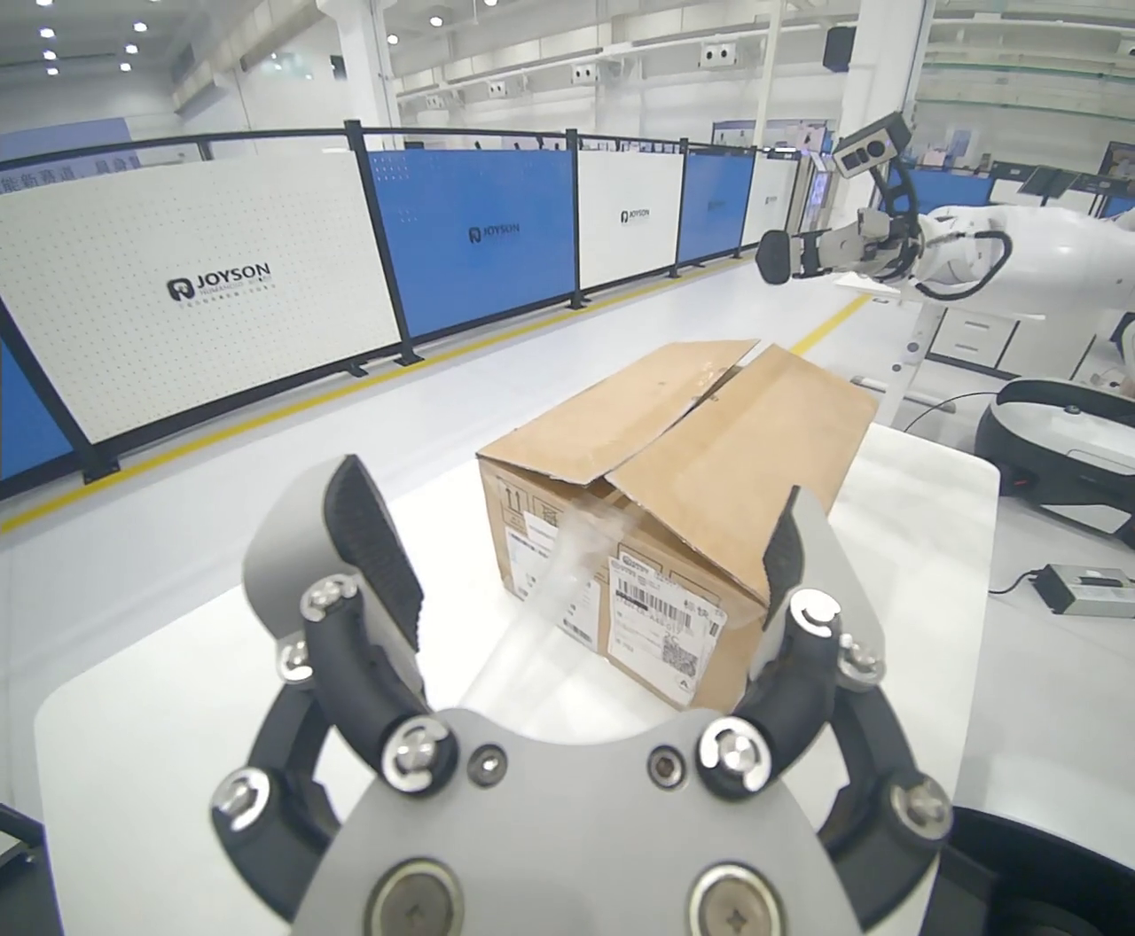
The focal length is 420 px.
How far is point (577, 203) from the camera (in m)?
2.882
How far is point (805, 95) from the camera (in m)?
4.775
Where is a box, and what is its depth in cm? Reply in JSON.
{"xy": [699, 443], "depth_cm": 29.9}
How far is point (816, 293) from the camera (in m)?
3.635
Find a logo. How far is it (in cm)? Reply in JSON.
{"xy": [254, 277], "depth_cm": 181.4}
